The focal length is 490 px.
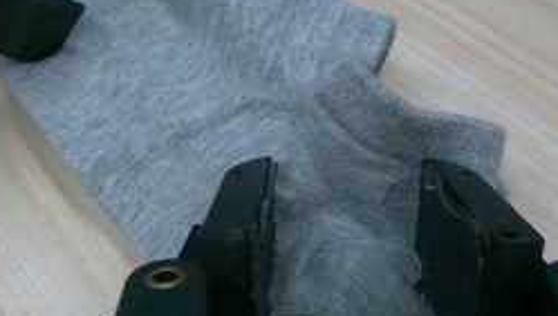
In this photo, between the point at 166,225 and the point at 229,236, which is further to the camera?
the point at 166,225

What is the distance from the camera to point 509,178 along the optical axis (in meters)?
0.121

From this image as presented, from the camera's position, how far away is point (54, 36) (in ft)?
0.388

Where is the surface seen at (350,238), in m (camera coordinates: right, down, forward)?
(0.014, 0.015, 0.093)

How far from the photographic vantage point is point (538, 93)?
0.437ft

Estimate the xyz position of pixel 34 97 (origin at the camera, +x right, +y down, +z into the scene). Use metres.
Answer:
(-0.060, -0.015, 0.123)

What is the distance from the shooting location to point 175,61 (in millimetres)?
128

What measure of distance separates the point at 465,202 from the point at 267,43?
6.2cm

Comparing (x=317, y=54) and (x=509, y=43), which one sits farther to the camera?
(x=509, y=43)

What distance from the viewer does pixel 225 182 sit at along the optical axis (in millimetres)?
84

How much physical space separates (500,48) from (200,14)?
3.46 inches

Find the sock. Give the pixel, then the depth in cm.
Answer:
(222, 68), 12.3 cm

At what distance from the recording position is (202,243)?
6.8cm

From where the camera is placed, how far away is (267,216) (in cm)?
8.0

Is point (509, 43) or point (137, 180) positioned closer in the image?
point (137, 180)

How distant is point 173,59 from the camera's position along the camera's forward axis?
0.420 feet

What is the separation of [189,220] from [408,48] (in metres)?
0.086

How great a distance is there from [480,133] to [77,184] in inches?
3.81
